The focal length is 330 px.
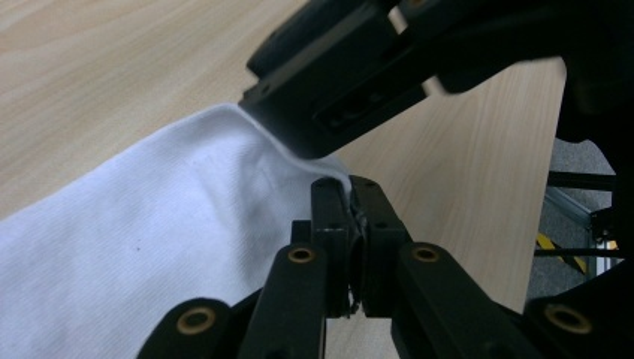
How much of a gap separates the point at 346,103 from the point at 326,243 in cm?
3.2

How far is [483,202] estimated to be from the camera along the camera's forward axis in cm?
18.0

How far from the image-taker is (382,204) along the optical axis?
3.42 inches

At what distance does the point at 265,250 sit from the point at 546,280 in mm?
1027

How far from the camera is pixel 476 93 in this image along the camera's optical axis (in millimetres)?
219

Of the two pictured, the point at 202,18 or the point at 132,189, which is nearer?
the point at 132,189

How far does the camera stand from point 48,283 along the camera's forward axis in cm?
10.6

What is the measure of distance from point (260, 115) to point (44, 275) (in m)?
0.095

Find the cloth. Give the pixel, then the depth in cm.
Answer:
[165, 240], 11.4 cm

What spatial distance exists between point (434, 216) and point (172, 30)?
0.533 feet

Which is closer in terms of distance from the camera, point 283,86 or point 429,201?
point 283,86

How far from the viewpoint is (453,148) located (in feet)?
0.624

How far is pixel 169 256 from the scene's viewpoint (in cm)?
10.6

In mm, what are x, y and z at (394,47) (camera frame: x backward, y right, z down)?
(-66, 16, -27)

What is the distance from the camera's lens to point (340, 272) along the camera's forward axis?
76 mm

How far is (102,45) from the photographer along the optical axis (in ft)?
0.483

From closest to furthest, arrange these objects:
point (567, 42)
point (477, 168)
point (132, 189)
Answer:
point (567, 42) → point (132, 189) → point (477, 168)

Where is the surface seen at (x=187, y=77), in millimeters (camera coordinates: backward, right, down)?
(-154, -62, -49)
